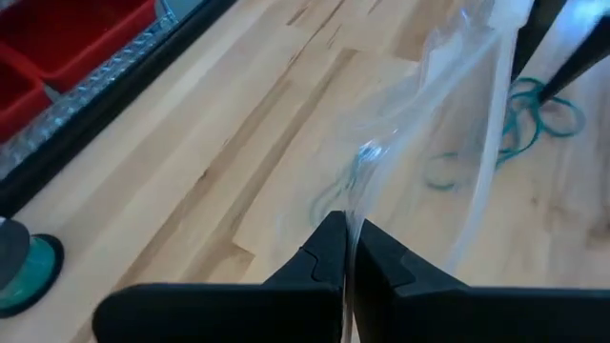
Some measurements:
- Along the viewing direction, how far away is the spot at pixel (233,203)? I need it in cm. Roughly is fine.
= 26
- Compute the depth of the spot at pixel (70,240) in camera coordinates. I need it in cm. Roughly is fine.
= 26
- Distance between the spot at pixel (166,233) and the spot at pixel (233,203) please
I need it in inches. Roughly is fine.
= 2
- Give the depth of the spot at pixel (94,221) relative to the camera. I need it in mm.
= 268
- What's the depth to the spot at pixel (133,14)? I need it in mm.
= 1304
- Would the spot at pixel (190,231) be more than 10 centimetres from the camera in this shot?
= yes
